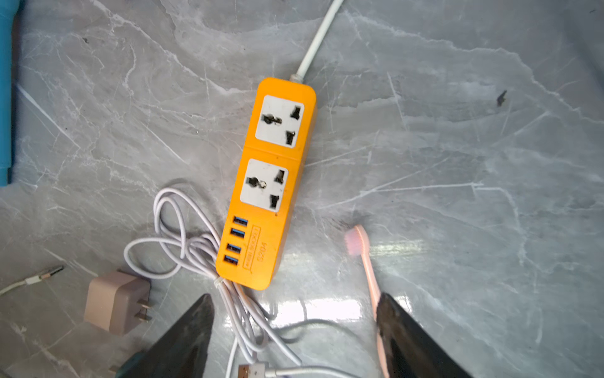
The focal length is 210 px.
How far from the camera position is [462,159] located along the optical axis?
179 millimetres

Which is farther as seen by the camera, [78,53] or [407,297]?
[78,53]

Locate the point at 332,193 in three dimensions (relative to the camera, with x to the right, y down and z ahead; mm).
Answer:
(34, 8, 194)

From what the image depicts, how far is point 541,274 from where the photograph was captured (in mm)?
171

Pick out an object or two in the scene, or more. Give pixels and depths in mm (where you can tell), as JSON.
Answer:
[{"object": "power strip", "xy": [287, 215], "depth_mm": 169}, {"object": "white cable", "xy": [225, 290]}]

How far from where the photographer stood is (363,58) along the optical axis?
7.52 inches

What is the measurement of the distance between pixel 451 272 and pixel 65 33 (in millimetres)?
453

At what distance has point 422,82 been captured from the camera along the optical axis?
18.4 cm

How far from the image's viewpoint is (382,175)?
0.617 feet

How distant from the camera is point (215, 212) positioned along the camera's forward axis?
0.689 feet

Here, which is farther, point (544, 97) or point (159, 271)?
point (159, 271)

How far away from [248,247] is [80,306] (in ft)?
0.716

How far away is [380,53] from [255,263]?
0.662 feet

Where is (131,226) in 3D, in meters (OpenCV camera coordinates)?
(-0.173, 0.041, 0.223)

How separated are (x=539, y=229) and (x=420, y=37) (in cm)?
17.8

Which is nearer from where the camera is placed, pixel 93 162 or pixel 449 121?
pixel 449 121

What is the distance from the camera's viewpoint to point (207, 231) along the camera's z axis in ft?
0.697

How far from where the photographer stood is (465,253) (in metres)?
0.178
